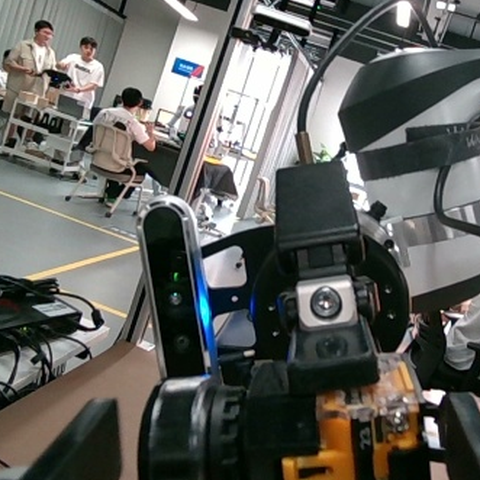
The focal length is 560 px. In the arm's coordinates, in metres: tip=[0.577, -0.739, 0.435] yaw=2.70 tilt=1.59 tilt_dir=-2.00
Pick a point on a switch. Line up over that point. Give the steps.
Switch: pixel (353, 457)
Going straight down, the gripper lands at: (285, 407)
Gap right in the picture ≈ 0.019 m
Gap up in the picture ≈ -0.020 m
Picture right, in the arm's axes = (cos(yaw), sin(yaw)) = (cos(2.70), sin(2.70)) = (-0.904, 0.427)
Picture up, in the arm's axes = (-sin(yaw), cos(yaw)) = (-0.427, -0.904)
Move = gap right * picture right + gap up * picture up = 0.019 * (-0.904, 0.427) + (-0.020) * (-0.427, -0.904) = (-0.009, 0.026) m
New position = tip + move = (0.577, -0.739) + (-0.009, 0.026) = (0.568, -0.713) m
Distance to move = sqrt((-0.009)^2 + 0.026^2) = 0.028 m
Already lined up (within 0.02 m)? 0.028 >= 0.02, so no
